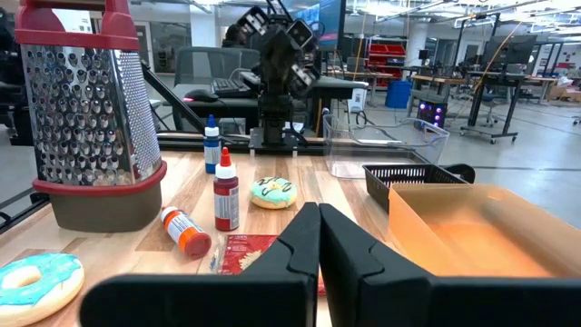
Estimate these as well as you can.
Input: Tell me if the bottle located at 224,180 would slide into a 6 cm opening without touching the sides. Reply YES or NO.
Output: YES
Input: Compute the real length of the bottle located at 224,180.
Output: About 12.0 cm.
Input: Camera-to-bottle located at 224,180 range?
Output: Approximately 39.7 cm.
